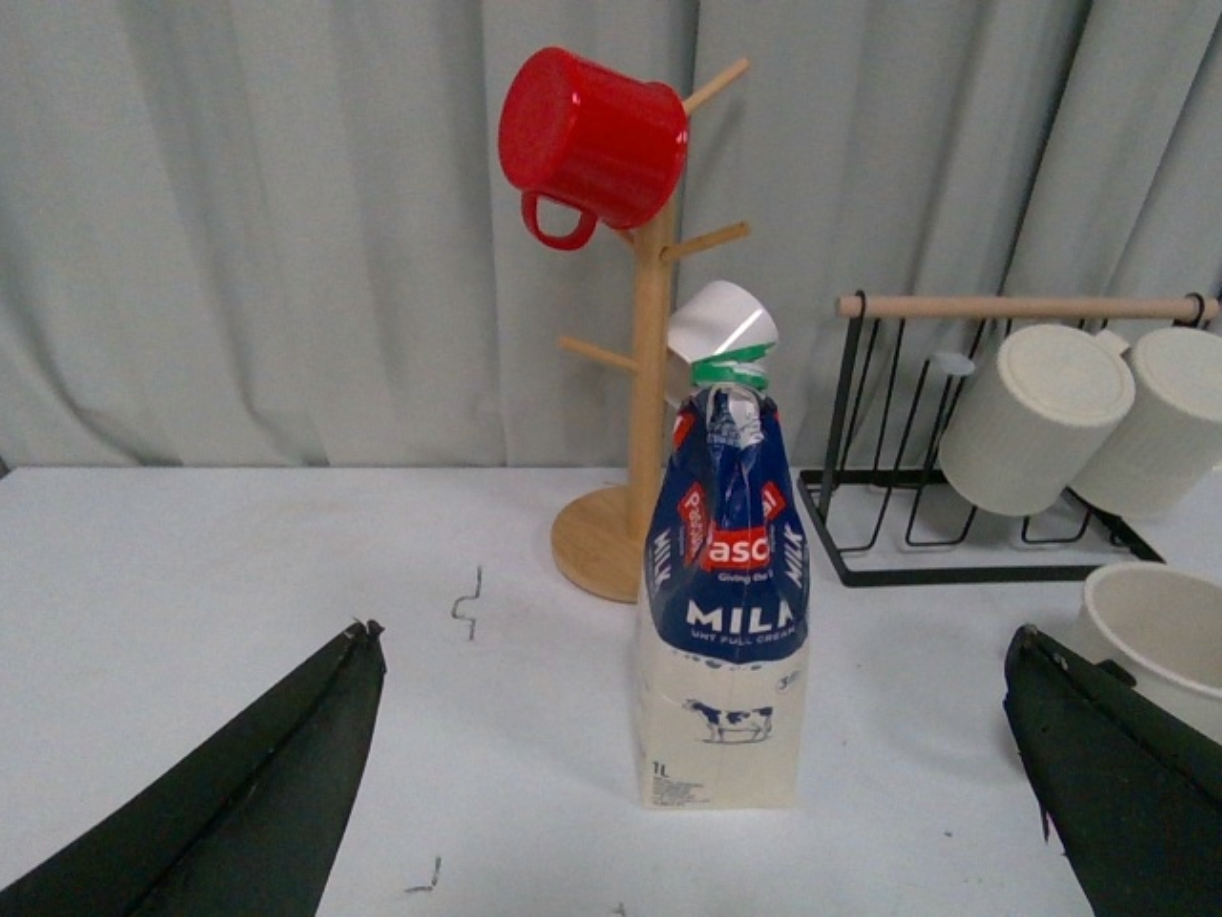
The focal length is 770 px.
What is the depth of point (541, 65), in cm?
35.1
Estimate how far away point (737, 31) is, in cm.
43.0
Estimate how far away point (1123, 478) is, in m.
0.462
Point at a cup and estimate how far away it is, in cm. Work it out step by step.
Location: (592, 138)
Endpoints: (499, 127), (672, 188)
Size in the image = √((672 − 499)² + (188 − 127)²) = 183 px
True size ≈ 9.0 cm
Depth = focal length × true size / size in the image = 770 × 9.0 / 183 = 37.9 cm
